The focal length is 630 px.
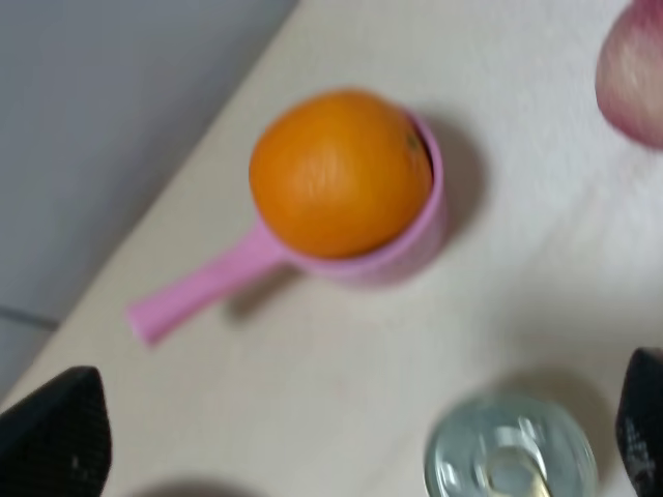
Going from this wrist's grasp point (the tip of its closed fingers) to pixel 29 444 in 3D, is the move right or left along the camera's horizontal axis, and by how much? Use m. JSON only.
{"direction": "left", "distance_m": 0.051}

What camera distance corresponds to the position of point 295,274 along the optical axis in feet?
1.101

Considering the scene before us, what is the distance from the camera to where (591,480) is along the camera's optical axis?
9.50 inches

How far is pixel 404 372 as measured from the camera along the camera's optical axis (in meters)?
0.304

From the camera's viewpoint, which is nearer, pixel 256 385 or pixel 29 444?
pixel 29 444

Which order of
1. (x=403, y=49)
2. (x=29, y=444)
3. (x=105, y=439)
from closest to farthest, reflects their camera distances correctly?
1. (x=29, y=444)
2. (x=105, y=439)
3. (x=403, y=49)

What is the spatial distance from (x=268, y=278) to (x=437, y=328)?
9.5 cm

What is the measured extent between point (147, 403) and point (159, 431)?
0.017 m

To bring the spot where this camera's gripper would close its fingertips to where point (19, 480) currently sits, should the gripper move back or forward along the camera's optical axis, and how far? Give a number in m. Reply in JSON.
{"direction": "back", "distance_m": 0.028}

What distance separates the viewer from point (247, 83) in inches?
15.21

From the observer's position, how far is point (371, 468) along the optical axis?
0.294m

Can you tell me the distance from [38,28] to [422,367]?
0.236 metres

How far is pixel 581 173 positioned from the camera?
31.0 centimetres

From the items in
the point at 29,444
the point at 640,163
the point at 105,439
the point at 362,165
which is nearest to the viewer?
the point at 29,444

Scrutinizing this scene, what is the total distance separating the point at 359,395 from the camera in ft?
1.002

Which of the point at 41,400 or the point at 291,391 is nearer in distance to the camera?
the point at 41,400

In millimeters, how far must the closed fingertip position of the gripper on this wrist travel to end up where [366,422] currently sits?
185

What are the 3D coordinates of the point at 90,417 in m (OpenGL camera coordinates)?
(-0.046, -0.031, -0.117)

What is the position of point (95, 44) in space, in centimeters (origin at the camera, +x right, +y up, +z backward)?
(-11.9, 10.2, -31.1)

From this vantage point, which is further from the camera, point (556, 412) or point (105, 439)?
point (556, 412)

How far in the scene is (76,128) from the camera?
334 millimetres

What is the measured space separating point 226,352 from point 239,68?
0.180 metres

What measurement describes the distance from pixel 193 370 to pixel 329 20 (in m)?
0.219

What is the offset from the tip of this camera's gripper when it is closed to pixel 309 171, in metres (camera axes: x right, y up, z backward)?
(-0.015, 0.063, -0.128)

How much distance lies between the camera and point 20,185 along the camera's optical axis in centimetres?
33.1

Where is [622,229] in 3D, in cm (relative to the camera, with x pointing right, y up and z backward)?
(13.3, 1.1, -29.6)

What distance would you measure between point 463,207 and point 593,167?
0.211 feet
